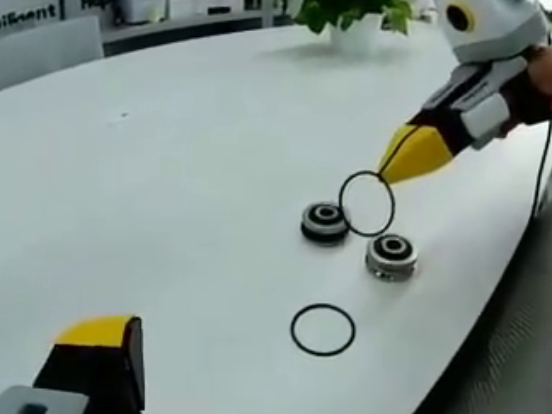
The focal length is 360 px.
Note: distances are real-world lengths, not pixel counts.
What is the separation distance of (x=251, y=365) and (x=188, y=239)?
0.455 ft

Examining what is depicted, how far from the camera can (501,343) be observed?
0.210 m

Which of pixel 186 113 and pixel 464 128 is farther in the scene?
pixel 186 113

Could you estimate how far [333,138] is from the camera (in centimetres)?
47.6

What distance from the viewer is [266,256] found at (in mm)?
299

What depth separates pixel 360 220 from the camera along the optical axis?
0.332m

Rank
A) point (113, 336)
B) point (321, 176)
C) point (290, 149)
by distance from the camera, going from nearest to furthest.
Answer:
point (113, 336), point (321, 176), point (290, 149)

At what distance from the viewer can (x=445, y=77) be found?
0.749m

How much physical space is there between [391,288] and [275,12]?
2766 mm

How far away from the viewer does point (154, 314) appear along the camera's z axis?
0.827ft

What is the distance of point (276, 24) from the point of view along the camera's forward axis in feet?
8.727

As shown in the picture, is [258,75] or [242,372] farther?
[258,75]

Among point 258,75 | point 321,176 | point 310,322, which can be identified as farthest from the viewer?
point 258,75

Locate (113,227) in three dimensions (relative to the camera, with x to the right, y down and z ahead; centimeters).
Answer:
(-16.4, 2.4, 33.5)

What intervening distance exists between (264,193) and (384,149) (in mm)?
179

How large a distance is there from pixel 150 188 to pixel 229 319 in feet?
0.661

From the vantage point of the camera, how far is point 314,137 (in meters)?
0.486

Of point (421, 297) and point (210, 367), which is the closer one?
point (210, 367)

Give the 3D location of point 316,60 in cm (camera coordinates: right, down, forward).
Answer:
(9.2, -37.0, 85.9)

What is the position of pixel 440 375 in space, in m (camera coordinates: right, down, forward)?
(0.096, 0.111, 0.195)

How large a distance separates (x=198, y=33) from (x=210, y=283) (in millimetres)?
2794

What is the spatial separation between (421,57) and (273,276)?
3.028 feet

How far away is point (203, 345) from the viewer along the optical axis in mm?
231
